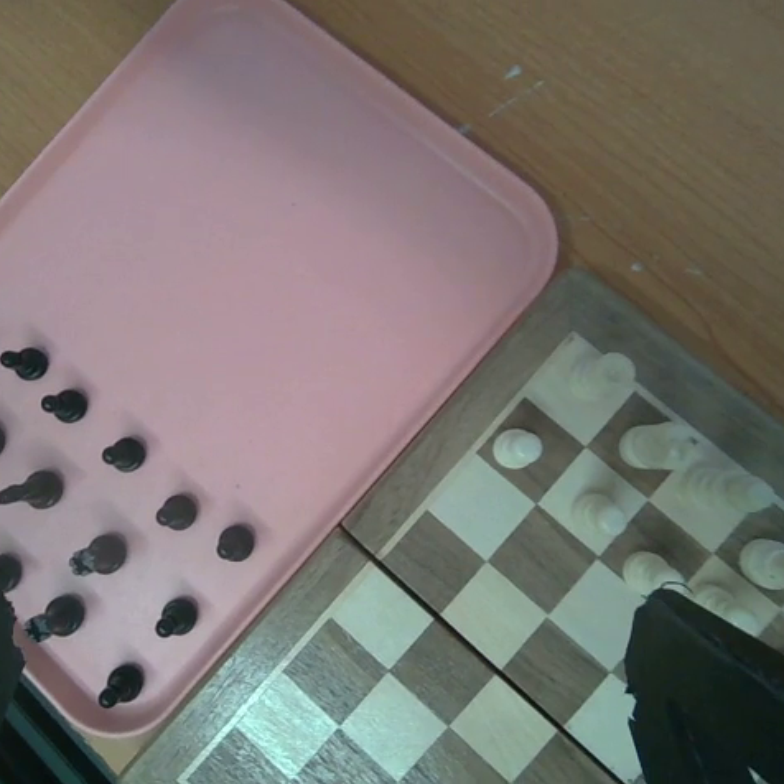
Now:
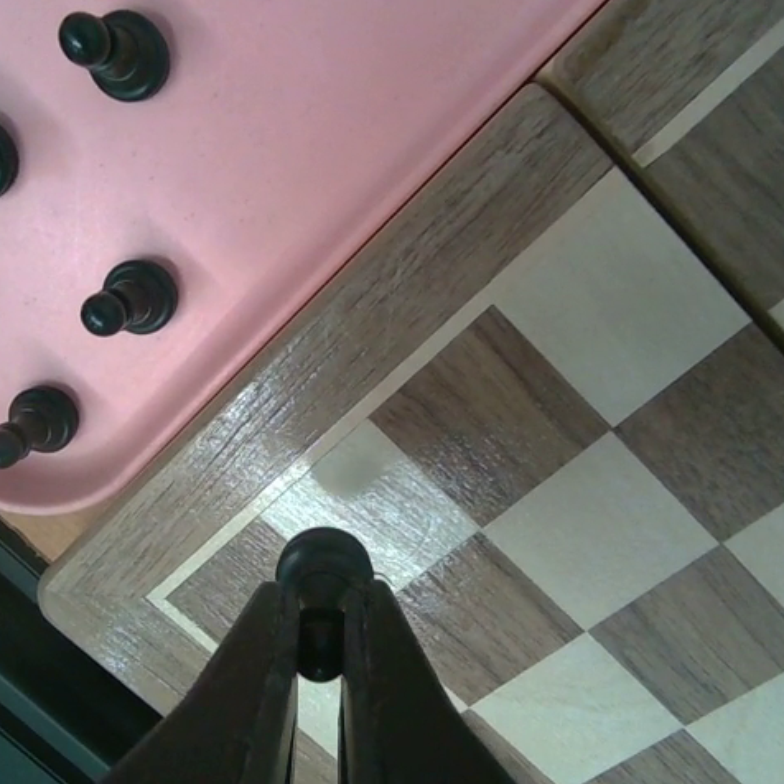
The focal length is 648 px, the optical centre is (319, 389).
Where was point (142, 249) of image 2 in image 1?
[180, 593]
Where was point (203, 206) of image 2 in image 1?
[210, 573]
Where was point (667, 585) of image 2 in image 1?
[430, 752]
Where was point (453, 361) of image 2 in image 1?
[316, 643]
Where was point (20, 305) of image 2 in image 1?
[119, 622]
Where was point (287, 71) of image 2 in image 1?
[246, 516]
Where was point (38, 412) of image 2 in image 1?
[123, 679]
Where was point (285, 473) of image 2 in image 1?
[246, 702]
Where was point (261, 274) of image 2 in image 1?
[236, 603]
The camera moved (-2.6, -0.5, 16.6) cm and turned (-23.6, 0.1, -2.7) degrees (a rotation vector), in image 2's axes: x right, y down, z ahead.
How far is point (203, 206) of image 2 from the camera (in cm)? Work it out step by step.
In image 1: (210, 573)
Lens distortion: small
Corrected for the turn = (210, 573) rotated by (23.6, -0.1, 2.7) degrees = (210, 296)
Disparity in y = 296 - 206 = 90 px
Pixels from centre = 296 - 389 = -93 px
Depth = (focal length × move down - pixels from centre × move ahead) / disparity = (648 × (-0.5) - (-93) × 16.6) / 90 = (-324 - (-1543.8)) / 90 = 1219.8 / 90 = 13.6 cm
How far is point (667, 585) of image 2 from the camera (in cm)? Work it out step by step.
In image 1: (430, 752)
Lens distortion: small
Corrected for the turn = (430, 752) rotated by (23.6, -0.1, 2.7) degrees = (406, 457)
Disparity in x = 406 - 667 = -261 px
Pixels from centre = 406 - 319 = 87 px
Depth = (focal length × move right - pixels from centre × move ahead) / disparity = (648 × (-2.6) - 87 × 16.6) / (-261) = (-1684.8 - 1444.2) / (-261) = -3129 / (-261) = 12.0 cm
